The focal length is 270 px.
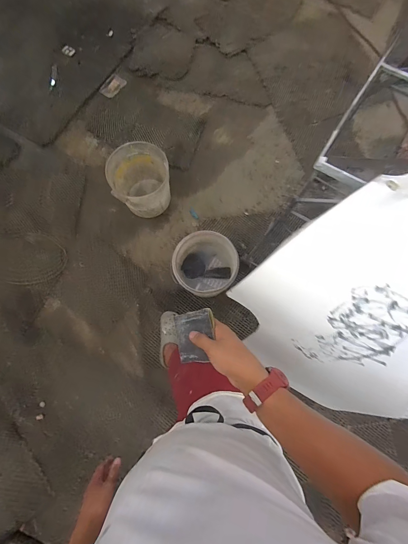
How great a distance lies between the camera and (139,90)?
1.722 meters

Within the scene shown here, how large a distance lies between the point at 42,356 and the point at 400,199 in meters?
1.627

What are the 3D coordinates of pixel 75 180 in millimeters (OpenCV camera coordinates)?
(-764, -546, 1581)

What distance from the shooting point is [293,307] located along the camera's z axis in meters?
0.606

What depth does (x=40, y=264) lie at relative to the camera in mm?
1516

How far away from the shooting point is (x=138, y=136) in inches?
64.59

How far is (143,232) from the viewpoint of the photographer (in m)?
1.554

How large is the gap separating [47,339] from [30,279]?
35.9 cm

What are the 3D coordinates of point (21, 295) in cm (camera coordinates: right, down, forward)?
(-101.0, 12.9, 146.9)

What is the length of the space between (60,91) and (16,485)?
7.202ft

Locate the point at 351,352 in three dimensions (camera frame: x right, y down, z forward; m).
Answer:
(0.308, 0.169, 0.553)

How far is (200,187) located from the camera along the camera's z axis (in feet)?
5.318

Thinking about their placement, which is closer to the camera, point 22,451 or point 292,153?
point 22,451

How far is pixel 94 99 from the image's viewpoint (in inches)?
66.27

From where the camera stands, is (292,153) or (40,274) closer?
(40,274)

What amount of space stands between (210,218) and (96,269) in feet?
2.346

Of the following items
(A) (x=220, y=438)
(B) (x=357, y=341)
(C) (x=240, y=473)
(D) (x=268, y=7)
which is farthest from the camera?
(D) (x=268, y=7)

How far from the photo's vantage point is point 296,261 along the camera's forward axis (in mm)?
565

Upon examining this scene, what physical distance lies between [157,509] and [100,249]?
1.391 metres

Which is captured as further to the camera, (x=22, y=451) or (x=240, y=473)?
(x=22, y=451)

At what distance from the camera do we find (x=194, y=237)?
123.6cm

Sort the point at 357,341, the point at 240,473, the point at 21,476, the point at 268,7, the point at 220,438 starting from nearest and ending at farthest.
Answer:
the point at 240,473 < the point at 220,438 < the point at 357,341 < the point at 21,476 < the point at 268,7

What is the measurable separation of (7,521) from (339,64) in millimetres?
3116
